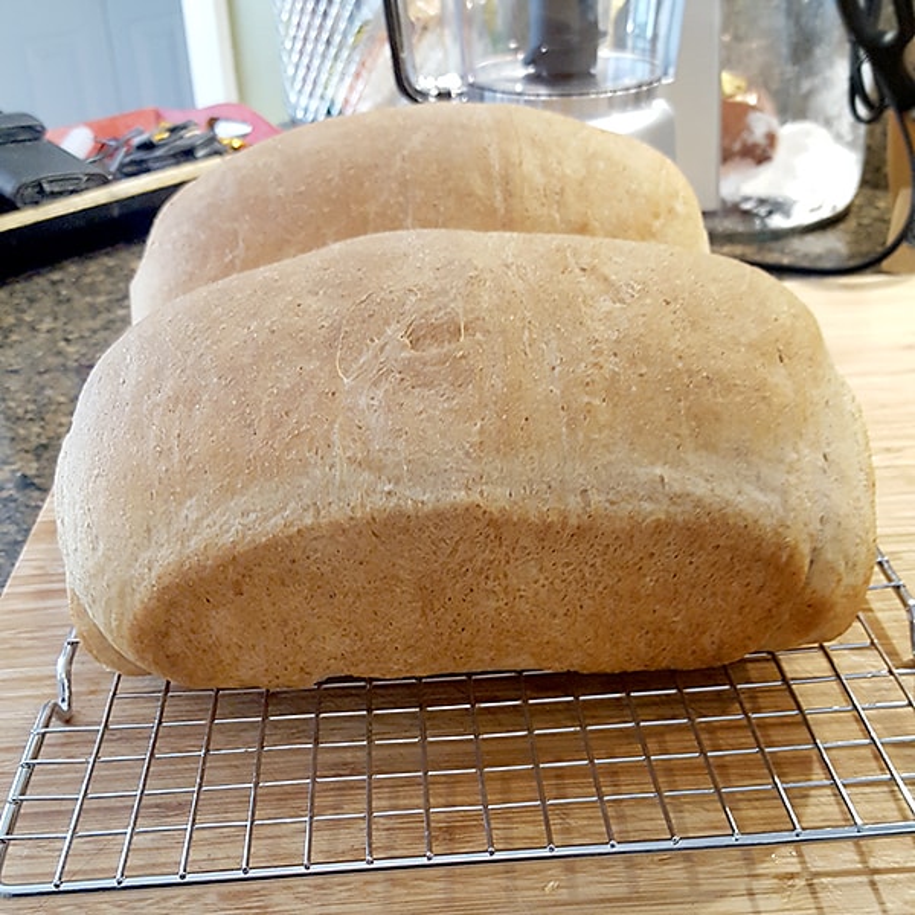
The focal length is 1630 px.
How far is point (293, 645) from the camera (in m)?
0.457
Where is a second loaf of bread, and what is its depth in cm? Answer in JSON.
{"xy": [464, 468], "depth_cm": 42.5}
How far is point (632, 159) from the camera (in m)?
0.567
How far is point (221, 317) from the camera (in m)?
0.458
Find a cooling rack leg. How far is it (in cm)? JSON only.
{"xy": [66, 679], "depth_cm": 47.5}
